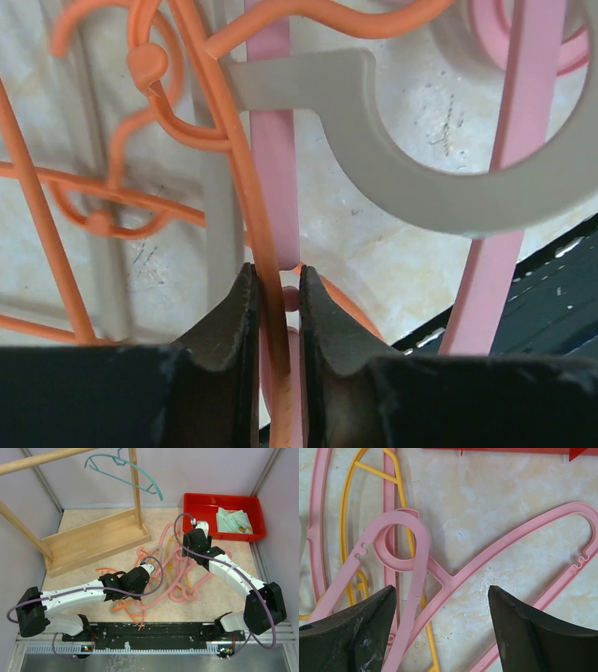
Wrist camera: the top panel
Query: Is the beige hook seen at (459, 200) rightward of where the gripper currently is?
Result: Yes.
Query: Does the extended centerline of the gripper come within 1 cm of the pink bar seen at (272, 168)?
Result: No.
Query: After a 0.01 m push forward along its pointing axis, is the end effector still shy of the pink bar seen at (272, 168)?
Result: Yes.
